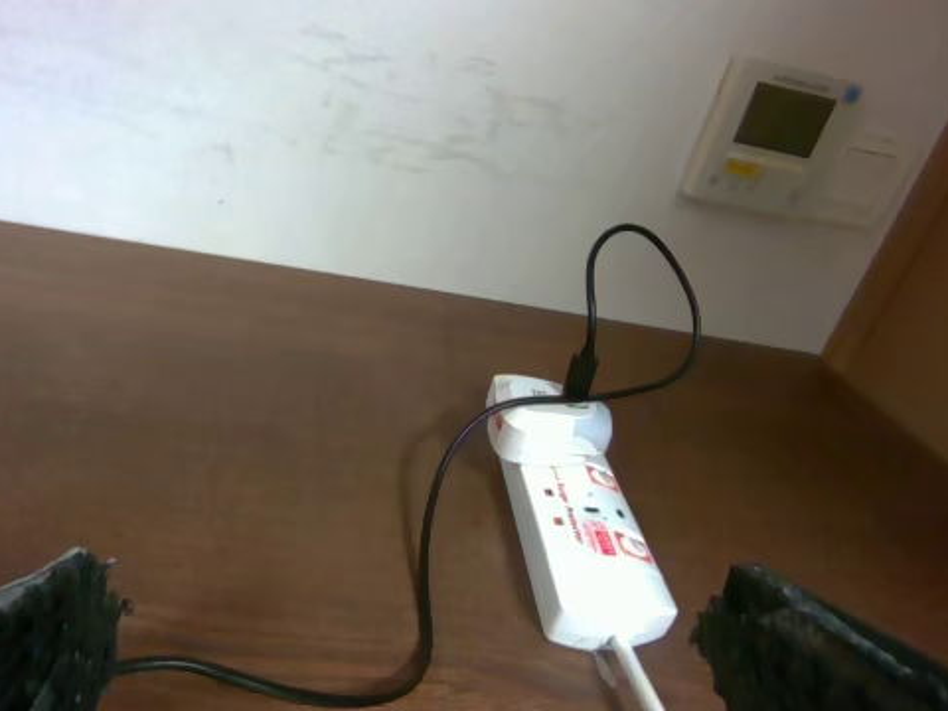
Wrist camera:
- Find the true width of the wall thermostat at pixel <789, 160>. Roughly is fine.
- 5 in
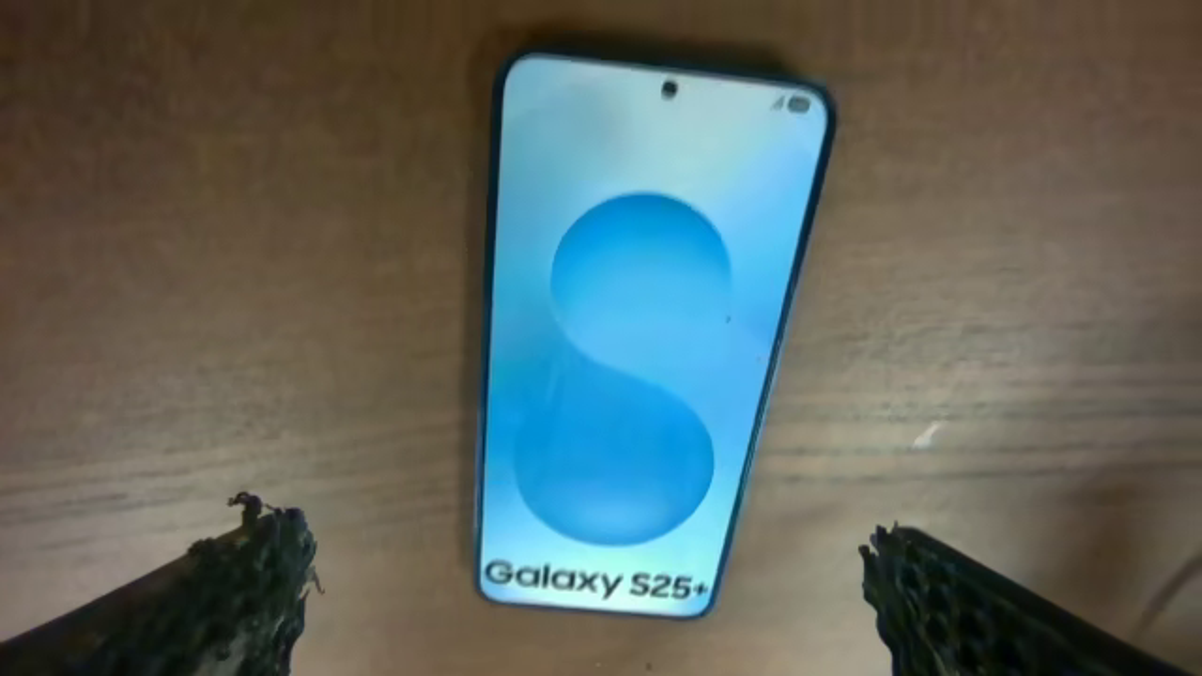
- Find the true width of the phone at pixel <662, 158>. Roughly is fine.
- 3 in
